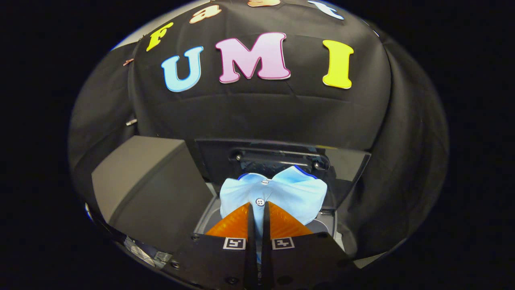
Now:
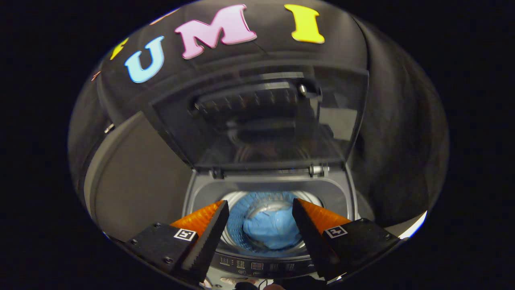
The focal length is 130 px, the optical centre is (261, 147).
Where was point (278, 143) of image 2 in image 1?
hidden
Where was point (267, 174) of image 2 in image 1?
hidden
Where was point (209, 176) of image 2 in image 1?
hidden
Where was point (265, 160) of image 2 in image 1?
hidden
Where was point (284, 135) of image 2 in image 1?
hidden
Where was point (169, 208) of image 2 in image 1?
[187, 222]
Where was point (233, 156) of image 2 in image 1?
hidden
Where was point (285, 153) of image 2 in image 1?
hidden
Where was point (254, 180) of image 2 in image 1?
hidden
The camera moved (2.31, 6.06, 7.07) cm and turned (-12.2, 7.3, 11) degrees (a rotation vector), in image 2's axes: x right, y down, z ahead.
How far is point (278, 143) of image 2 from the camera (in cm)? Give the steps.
Same point in image 1: hidden, so can't triangulate
Estimated depth ~ 24.8 cm
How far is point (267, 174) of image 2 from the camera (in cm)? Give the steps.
Same point in image 1: hidden, so can't triangulate
Estimated depth ~ 29.8 cm
